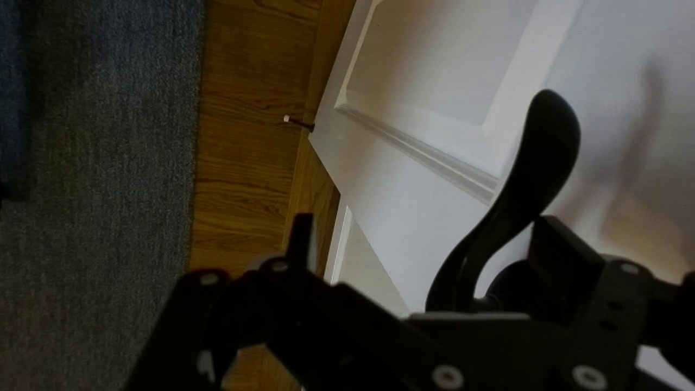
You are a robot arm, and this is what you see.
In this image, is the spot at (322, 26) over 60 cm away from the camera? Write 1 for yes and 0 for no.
1

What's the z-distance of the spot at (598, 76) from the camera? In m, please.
0.203 m

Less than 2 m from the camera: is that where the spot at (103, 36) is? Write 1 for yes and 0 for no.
1

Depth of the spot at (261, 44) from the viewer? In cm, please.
98.7 cm

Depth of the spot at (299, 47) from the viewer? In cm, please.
100.9 cm

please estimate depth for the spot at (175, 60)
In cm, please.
95.1 cm

